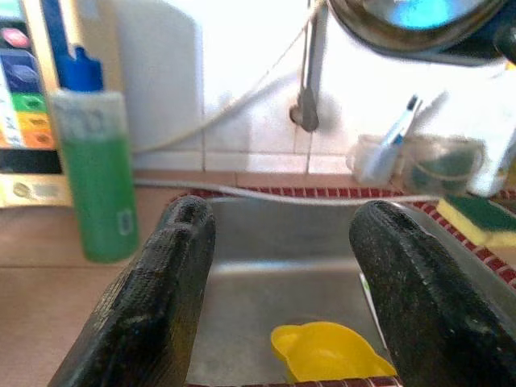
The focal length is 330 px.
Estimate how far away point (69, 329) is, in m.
0.262
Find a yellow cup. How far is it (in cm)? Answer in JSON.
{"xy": [326, 355], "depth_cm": 40.6}
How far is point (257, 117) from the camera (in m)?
0.546
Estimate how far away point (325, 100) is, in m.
0.547
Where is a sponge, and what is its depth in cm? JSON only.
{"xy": [479, 218], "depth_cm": 43.2}
